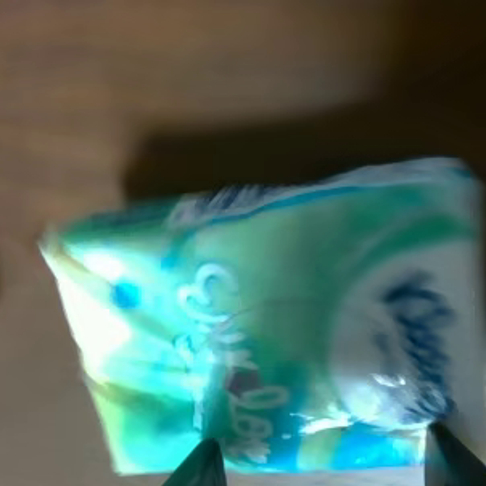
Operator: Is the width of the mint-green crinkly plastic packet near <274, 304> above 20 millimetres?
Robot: Yes
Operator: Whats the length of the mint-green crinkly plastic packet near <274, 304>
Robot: 74 millimetres
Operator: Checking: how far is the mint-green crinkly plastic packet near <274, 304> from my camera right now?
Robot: 87 millimetres
